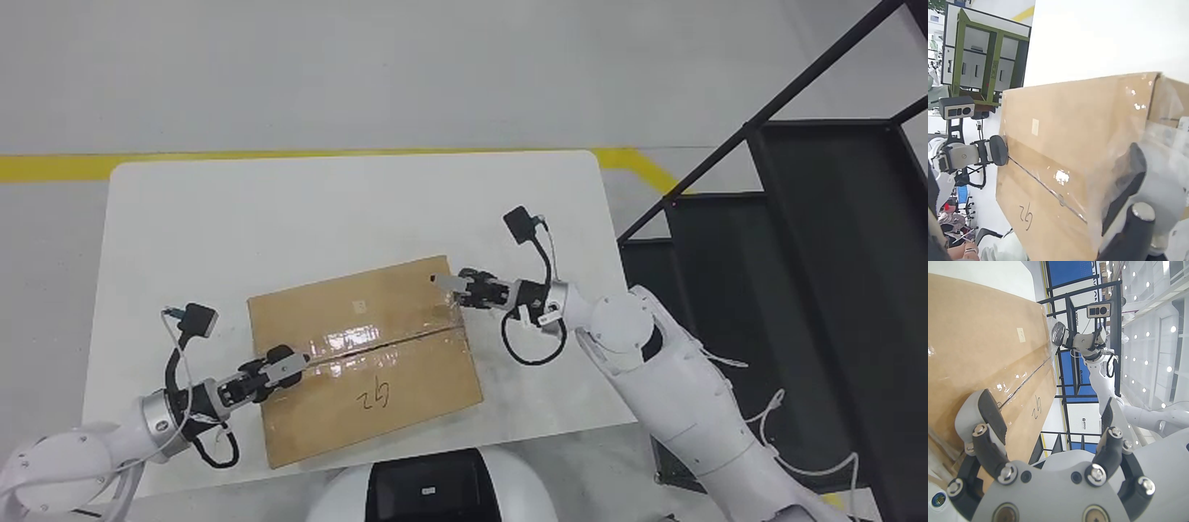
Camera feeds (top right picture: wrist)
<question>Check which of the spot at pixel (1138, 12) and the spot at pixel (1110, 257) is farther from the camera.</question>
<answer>the spot at pixel (1138, 12)</answer>
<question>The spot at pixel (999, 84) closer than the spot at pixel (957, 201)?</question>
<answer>yes</answer>
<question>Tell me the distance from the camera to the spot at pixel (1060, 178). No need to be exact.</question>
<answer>0.2 m</answer>
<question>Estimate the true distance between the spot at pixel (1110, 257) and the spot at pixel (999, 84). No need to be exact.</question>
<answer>2.2 m</answer>
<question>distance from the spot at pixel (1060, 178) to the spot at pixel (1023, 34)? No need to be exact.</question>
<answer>2.0 m</answer>
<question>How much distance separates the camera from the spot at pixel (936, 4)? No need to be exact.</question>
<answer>5.4 m</answer>
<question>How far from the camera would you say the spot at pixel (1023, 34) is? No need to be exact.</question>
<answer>1.9 m</answer>
